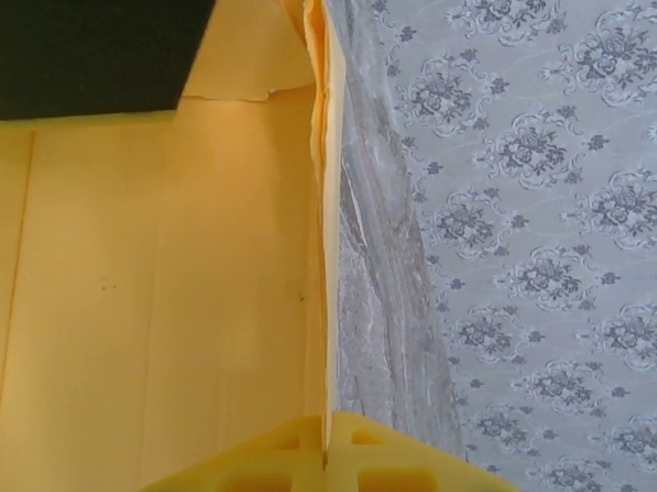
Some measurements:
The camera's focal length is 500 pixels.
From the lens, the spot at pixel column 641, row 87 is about 361 millimetres away.
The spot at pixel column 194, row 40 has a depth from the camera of 71 millimetres.
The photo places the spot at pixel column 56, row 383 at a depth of 125 millimetres.
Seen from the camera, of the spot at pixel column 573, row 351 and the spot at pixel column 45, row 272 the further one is the spot at pixel column 573, row 351.
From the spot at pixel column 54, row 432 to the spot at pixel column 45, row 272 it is 41 millimetres.
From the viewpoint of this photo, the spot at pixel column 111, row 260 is 130 millimetres away.
